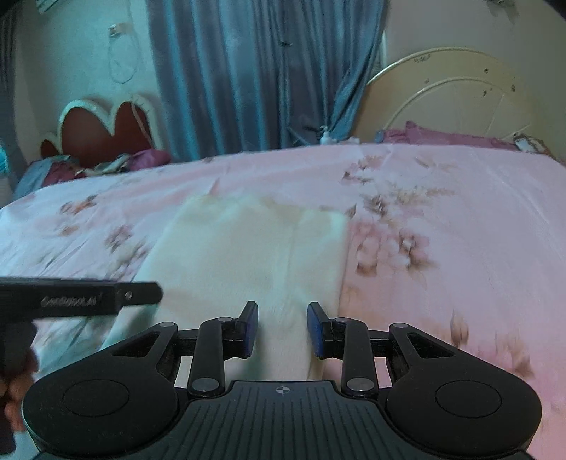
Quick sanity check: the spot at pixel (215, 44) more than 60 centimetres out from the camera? Yes
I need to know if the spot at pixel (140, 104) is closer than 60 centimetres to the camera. No
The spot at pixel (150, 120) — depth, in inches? The camera is 57.2 inches from the spot at pixel (150, 120).
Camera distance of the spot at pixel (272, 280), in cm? Its depth is about 18.7 centimetres.
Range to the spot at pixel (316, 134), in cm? Somewhere near 143.1 centimetres.
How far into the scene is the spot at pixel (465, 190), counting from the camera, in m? Roughly 0.341 metres.
